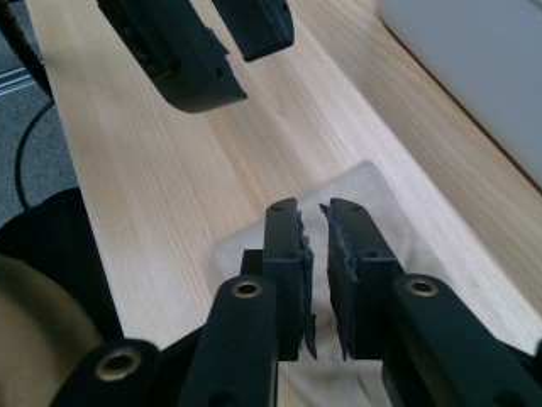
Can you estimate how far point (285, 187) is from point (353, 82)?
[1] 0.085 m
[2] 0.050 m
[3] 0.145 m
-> 1
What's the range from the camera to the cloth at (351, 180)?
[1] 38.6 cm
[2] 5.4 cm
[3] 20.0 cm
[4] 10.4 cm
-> 3
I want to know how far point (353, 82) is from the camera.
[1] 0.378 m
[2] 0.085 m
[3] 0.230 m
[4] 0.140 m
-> 3
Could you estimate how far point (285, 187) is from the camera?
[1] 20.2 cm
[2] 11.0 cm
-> 1
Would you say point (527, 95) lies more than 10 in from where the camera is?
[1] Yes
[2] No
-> 2
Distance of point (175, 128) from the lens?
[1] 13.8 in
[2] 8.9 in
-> 2
